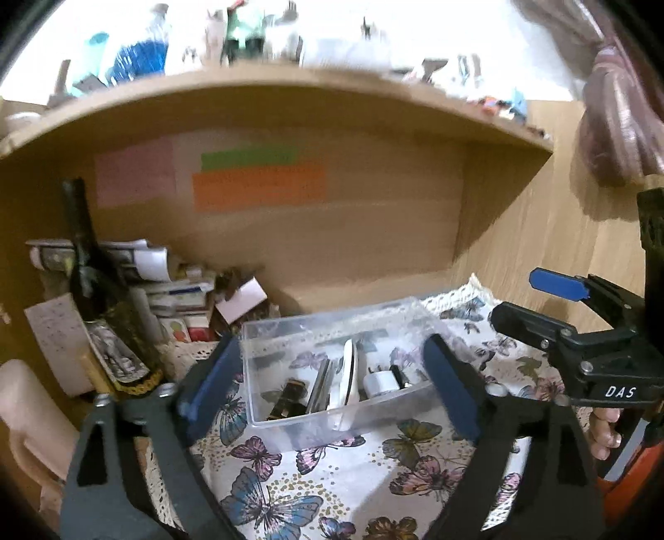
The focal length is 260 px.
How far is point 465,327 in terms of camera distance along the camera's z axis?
414 millimetres

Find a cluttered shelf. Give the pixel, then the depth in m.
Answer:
(291, 83), 0.143 m

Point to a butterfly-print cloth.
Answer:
(332,482)

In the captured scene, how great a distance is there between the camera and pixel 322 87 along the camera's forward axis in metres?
0.154

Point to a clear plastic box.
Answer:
(291, 416)

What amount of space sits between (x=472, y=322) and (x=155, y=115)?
1.857 ft

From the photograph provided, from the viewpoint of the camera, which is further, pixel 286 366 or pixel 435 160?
pixel 435 160

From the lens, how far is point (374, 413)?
0.219 meters

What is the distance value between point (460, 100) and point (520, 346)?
410 millimetres

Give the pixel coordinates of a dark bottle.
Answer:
(96, 299)

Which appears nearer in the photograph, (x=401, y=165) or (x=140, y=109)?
(x=140, y=109)

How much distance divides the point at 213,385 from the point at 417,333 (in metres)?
0.351

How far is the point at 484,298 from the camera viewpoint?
45.7 cm

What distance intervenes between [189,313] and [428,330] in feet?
1.071

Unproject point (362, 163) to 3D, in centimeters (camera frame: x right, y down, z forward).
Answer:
(5.0, -17.6, 40.0)

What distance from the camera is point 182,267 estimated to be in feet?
1.093

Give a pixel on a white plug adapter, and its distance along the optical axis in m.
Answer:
[380, 382], 0.271 m

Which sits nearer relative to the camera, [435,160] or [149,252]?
[149,252]

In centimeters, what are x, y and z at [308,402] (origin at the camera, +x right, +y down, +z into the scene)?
(-2.8, 15.9, 27.2)

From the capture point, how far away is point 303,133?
34.9cm

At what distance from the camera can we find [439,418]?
0.253 m

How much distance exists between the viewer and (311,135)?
1.162 ft
